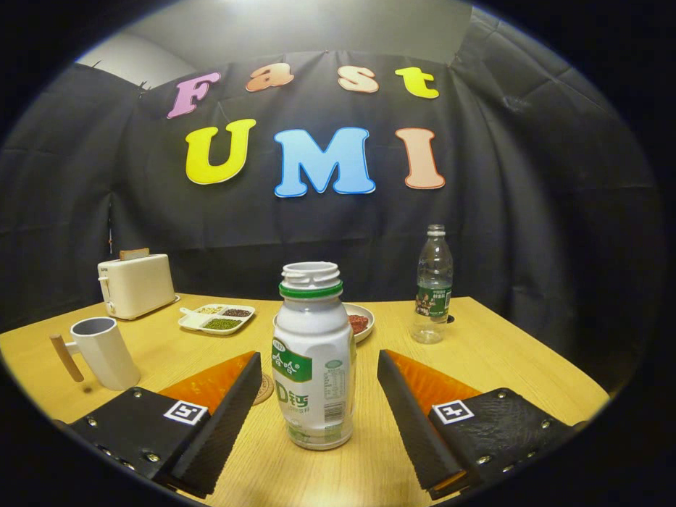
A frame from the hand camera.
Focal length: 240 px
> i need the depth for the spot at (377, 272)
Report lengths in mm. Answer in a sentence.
Looking through the camera, the spot at (377, 272) is about 866 mm away.
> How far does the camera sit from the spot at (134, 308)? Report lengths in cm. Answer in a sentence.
The camera sees the spot at (134, 308) at a depth of 47.7 cm.
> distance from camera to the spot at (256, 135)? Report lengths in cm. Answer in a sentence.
The distance between the lens and the spot at (256, 135) is 82.2 cm.
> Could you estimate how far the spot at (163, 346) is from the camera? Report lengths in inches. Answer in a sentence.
The distance from the camera to the spot at (163, 346) is 13.2 in.
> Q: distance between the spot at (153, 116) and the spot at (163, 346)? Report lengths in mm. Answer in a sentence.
The spot at (163, 346) lies at a distance from the spot at (153, 116) of about 1463 mm.
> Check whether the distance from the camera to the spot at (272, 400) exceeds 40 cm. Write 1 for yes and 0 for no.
0
